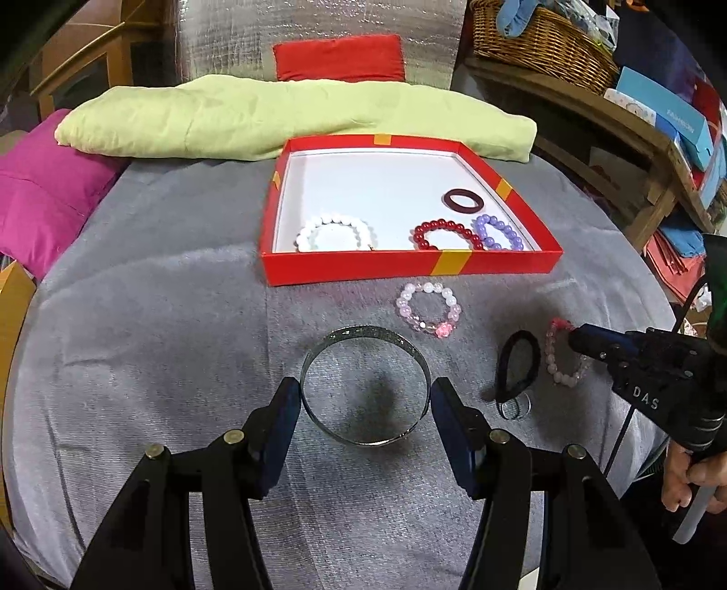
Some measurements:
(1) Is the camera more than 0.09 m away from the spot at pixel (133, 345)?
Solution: Yes
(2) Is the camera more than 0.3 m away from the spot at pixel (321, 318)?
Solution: No
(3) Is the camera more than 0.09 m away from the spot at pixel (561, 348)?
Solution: Yes
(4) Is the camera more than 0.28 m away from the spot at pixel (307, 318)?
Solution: No
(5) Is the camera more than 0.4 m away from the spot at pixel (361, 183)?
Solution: No
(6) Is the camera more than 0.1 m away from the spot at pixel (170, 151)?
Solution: Yes
